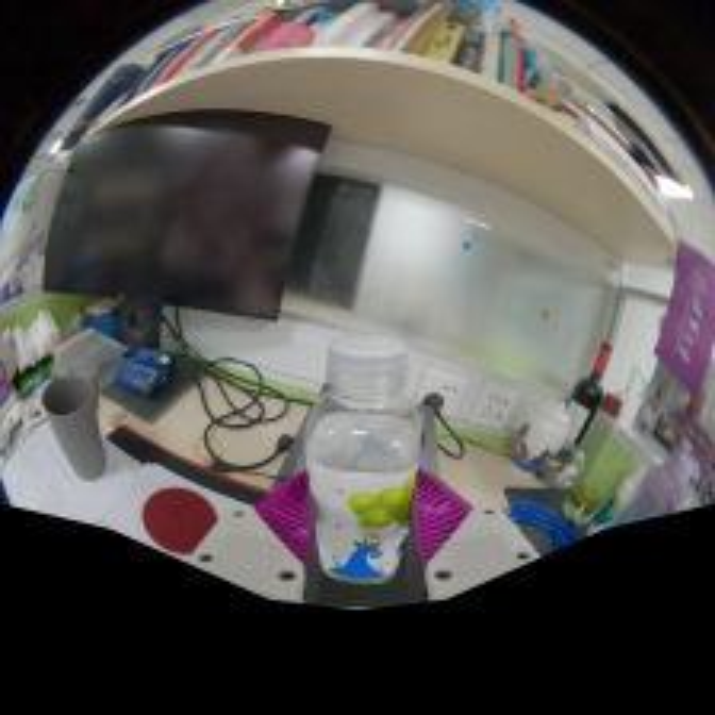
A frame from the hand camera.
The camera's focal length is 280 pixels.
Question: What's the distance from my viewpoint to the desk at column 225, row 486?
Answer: 27.2 cm

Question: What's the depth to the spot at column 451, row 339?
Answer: 47.4 cm

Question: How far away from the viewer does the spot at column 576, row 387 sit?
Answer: 42.8 cm

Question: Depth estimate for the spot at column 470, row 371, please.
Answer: 46.5 cm

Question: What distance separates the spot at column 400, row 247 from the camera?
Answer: 43.2 cm

